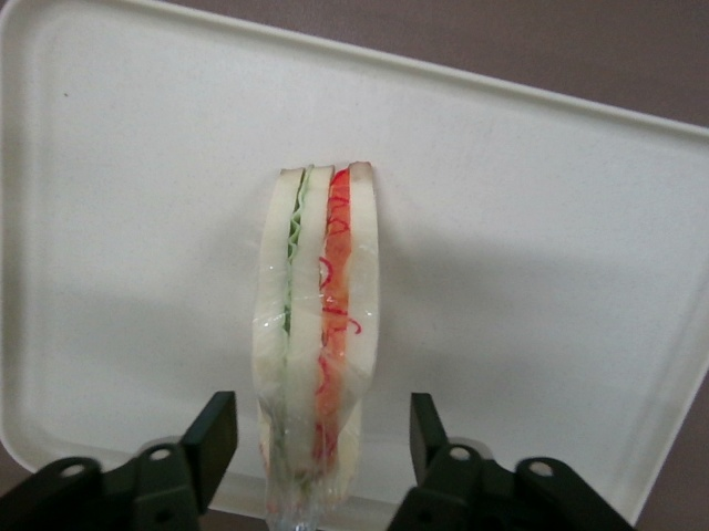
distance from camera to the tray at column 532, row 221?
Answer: Roughly 22.0 cm.
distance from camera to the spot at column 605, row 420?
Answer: Roughly 24.9 cm.
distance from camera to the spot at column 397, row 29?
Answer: Roughly 19.9 cm.
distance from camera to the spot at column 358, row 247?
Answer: Roughly 16.1 cm.
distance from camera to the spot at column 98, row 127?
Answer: Roughly 21.3 cm.
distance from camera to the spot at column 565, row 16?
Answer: Roughly 19.6 cm.
